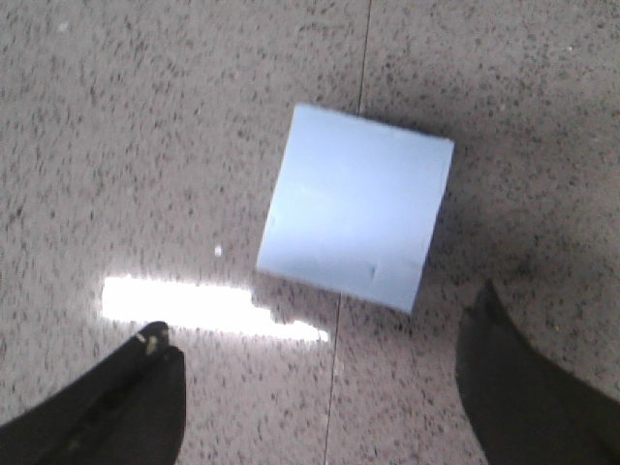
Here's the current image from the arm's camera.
[request] quick check: pixel (536, 172) or pixel (432, 171) closer to cam?
[reply] pixel (432, 171)
[request] Length of the straight line joining pixel (432, 171) and pixel (567, 71) in centimeters?
[reply] 11
[request] What is the depth value of pixel (570, 318) in centimeters?
[reply] 22
[request] Where along the depth axis is pixel (94, 197), counting from the camera in centimeters?
[reply] 24
[request] What's the camera's distance to pixel (567, 71) in centimeters?
[reply] 23
[request] Estimate the distance between the camera and pixel (222, 222). (Unit: centimeters)
[reply] 24
